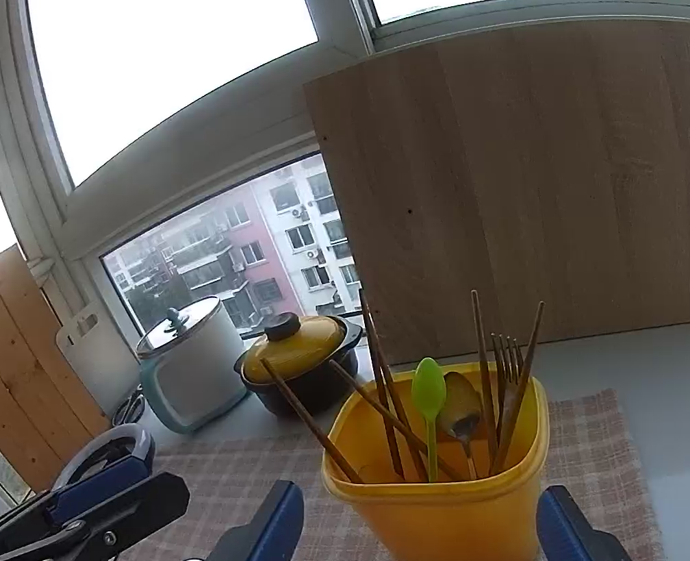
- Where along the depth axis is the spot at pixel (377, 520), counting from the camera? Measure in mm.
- It's about 235 mm away.
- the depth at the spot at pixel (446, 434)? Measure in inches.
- Looks like 12.7 in.
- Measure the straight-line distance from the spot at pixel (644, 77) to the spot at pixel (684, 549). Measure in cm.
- Around 50.3 cm, point to point.
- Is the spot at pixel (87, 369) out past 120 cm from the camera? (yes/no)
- No
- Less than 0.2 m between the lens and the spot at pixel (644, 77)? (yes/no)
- No
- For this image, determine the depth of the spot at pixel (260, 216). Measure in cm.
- 72.2 cm from the camera.
